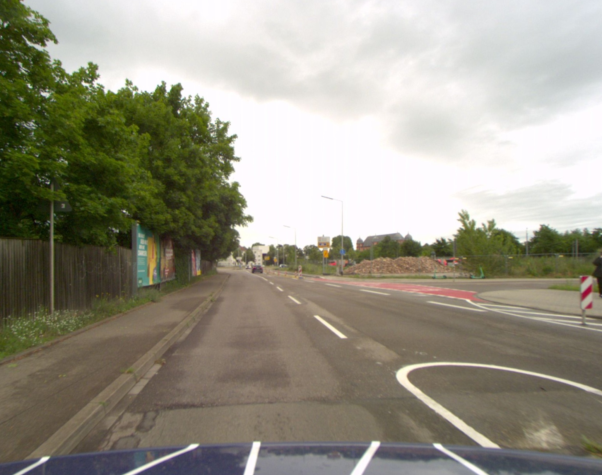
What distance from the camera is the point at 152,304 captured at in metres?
12.2

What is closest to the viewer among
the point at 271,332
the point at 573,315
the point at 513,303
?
the point at 271,332

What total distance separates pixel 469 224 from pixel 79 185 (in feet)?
111

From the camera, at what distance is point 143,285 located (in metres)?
13.6

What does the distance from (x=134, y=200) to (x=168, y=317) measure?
3.54 m

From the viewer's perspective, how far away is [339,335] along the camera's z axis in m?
8.70

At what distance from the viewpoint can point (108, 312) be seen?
29.5ft

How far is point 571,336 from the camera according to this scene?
909cm

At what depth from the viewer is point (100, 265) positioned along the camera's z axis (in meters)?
10.0

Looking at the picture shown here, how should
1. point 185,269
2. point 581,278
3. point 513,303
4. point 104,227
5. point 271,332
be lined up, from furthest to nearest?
point 581,278
point 185,269
point 513,303
point 271,332
point 104,227

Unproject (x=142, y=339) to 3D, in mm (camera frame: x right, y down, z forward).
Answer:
(-3361, 2138, 6888)

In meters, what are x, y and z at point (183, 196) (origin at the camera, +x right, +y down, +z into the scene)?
(-5.59, -1.94, 16.10)

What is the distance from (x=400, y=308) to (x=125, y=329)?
1023 centimetres

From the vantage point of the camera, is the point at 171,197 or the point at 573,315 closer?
the point at 573,315

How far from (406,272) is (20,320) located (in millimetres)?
48301

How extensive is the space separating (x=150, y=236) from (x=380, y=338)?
10.9 meters

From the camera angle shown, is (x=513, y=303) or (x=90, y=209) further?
(x=513, y=303)

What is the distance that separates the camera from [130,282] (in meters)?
12.4

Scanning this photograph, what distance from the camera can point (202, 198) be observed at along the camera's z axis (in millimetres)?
17115

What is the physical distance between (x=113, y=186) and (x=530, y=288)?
2673 cm

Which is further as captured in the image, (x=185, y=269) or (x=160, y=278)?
(x=185, y=269)

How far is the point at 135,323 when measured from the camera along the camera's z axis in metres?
8.72

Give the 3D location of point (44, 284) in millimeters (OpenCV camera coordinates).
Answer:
(-6065, 1084, 7529)
